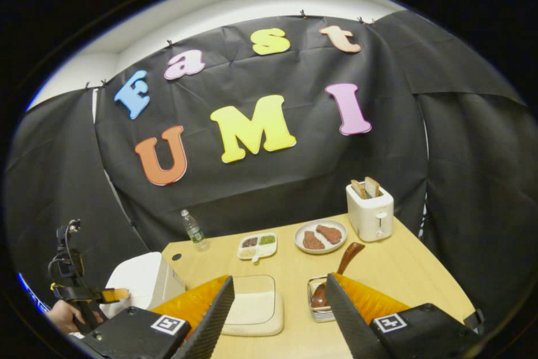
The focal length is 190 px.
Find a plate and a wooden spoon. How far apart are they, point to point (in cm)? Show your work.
Plate: pixel (310, 227), depth ≈ 75.3 cm
Wooden spoon: pixel (353, 249), depth ≈ 34.2 cm
Difference across the image ≈ 1.6 cm
Depth difference = 75.3 - 34.2 = 41.1 cm
Straight-line distance = √(difference across the image² + depth difference²) = √(1.6² + 41.1²) = 41.1 cm
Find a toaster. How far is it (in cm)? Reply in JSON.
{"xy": [369, 211], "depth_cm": 53.4}
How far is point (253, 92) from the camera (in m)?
0.73
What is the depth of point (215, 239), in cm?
86.8
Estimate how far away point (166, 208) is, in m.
0.90
